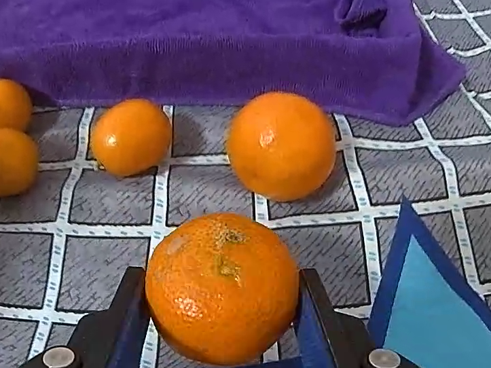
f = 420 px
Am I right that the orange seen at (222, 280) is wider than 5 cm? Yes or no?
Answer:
no
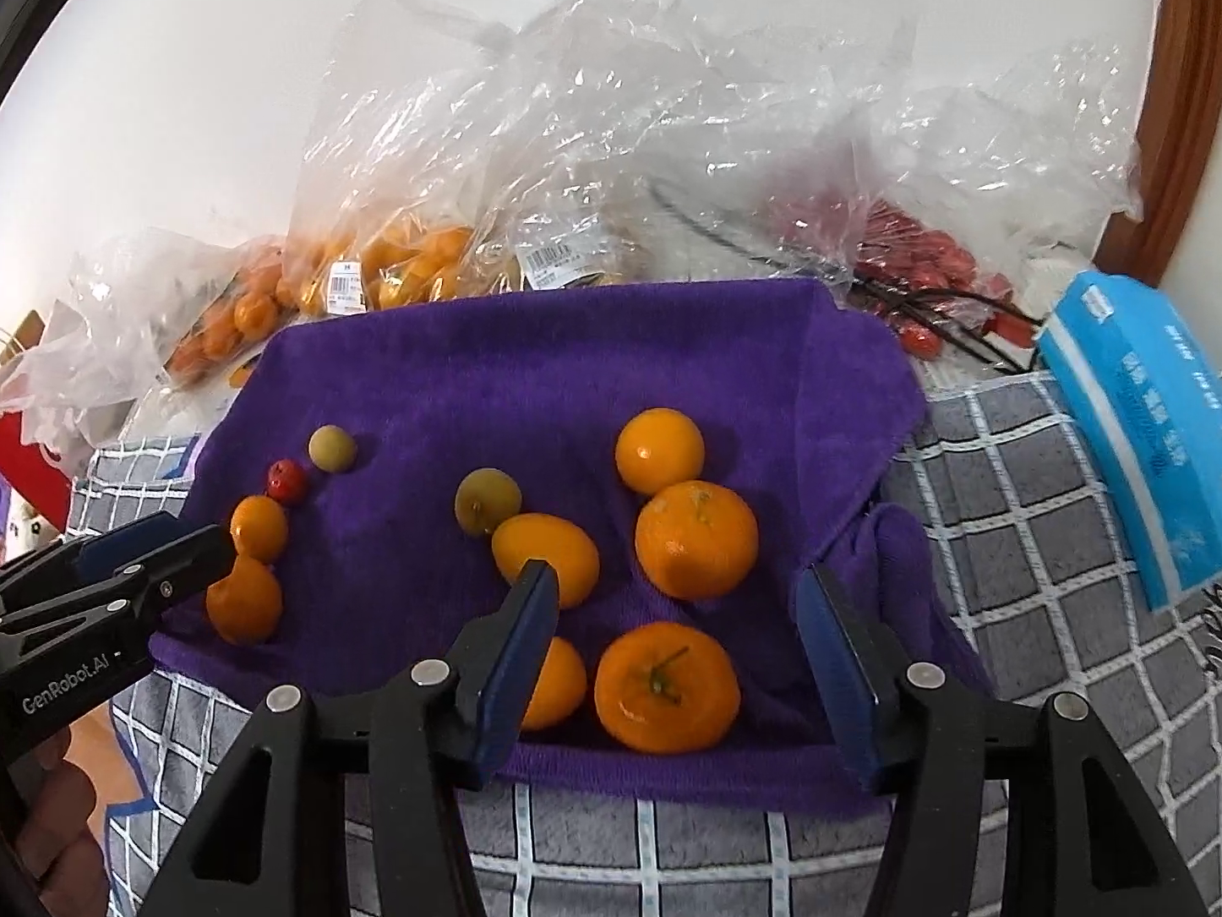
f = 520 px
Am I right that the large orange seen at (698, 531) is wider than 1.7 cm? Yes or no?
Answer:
yes
